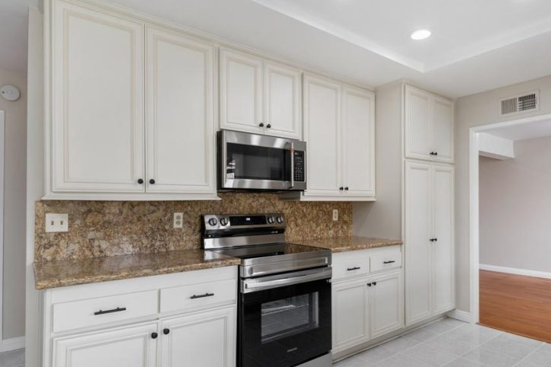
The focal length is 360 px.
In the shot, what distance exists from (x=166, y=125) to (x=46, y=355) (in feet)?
4.62

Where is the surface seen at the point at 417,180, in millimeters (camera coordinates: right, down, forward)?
(1375, -18, 3475)

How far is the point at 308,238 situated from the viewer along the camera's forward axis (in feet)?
11.3

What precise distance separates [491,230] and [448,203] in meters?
3.92

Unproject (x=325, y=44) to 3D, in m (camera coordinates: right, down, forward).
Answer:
(0.37, -1.01, 2.73)

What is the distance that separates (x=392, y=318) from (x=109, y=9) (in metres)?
3.15

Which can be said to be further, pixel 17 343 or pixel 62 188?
pixel 17 343

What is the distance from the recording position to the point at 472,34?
8.96 ft

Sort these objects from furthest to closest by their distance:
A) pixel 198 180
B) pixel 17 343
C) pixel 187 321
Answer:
pixel 17 343 → pixel 198 180 → pixel 187 321

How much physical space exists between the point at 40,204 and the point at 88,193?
384 millimetres

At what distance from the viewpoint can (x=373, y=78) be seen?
11.1ft

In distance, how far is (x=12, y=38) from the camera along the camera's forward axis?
2649mm

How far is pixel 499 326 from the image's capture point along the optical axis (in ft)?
11.6

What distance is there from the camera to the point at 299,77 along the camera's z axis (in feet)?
10.1

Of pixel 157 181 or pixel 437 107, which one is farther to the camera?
pixel 437 107

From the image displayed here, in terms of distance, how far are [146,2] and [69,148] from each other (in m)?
0.96

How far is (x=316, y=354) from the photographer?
2.50 m

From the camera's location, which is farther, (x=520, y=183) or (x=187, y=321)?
(x=520, y=183)

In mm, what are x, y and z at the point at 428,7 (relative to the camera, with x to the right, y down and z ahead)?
(979, -1116, 2372)

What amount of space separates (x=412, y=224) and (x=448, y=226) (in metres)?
0.64

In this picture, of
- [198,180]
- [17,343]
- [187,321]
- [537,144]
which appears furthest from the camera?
[537,144]

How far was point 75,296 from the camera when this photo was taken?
1.70 m

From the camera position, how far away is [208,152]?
2498 millimetres
